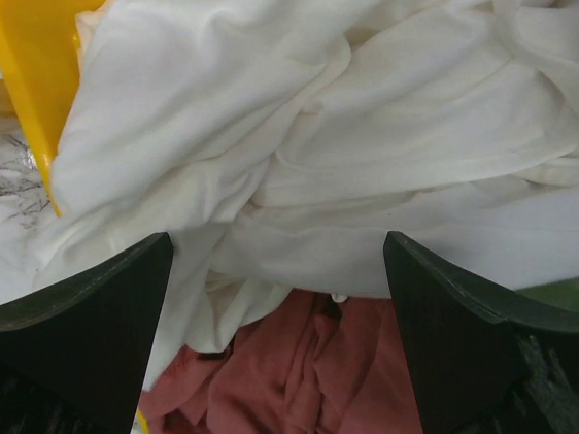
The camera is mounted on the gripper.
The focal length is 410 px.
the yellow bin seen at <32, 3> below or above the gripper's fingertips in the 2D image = above
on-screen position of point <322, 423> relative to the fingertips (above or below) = below
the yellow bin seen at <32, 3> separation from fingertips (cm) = 20.3
